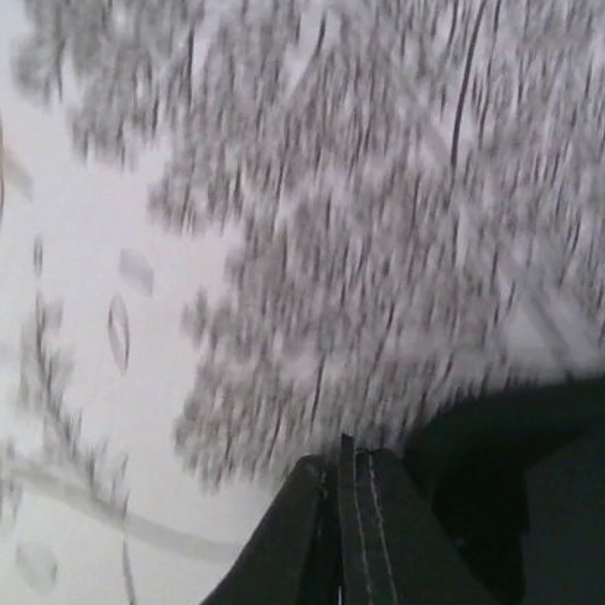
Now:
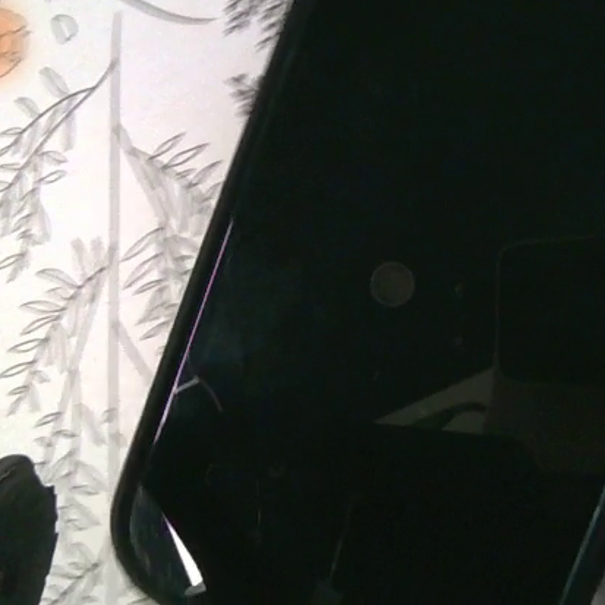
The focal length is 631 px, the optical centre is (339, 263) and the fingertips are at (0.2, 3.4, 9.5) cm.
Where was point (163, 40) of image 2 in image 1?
[200, 581]
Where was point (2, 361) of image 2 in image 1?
out of view
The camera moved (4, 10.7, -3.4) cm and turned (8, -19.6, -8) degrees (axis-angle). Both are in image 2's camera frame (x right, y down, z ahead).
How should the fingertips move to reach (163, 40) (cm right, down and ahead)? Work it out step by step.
In image 1: (200, 581)
Lens distortion: small
With the camera's turn undone = (200, 581) rotated by (-8, 19.6, 8) degrees = (364, 680)
Parallax in y = 680 − 40 = 640 px
Pixels from centre = 680 − 263 = 417 px
Depth = (focal length × move down − pixels from centre × move ahead) ÷ parallax = (631 × 10.7 − 417 × (-3.4)) ÷ 640 = (6751.7 − (-1417.8)) ÷ 640 = 8169.5 ÷ 640 = 12.8 cm
Right of the camera = (x − centre x) × depth ÷ focal length = (163 − 339) × 12.8 ÷ 631 = -3.6 cm
Down from the camera = (y − centre y) × depth ÷ focal length = (40 − 263) × 12.8 ÷ 631 = -4.5 cm
Offset = (right, down, depth) − fingertips = (-3.6, -4.5, 12.8) − (0.2, 3.4, 9.5) = (-3.8, -7.9, 3.3) cm
Between the fingers? no
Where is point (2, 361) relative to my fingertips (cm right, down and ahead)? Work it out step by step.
In image 1: out of view, so can't triangulate
Estimated depth ≈ 13.4 cm
Right of the camera = (x − centre x) × depth ÷ focal length = (2 − 339) × 13.4 ÷ 631 = -7.2 cm
Down from the camera = (y − centre y) × depth ÷ focal length = (361 − 263) × 13.4 ÷ 631 = 2.1 cm
Offset = (right, down, depth) − fingertips = (-7.2, 2.1, 13.4) − (0.2, 3.4, 9.5) = (-7.4, -1.3, 3.9) cm
Between the fingers? no
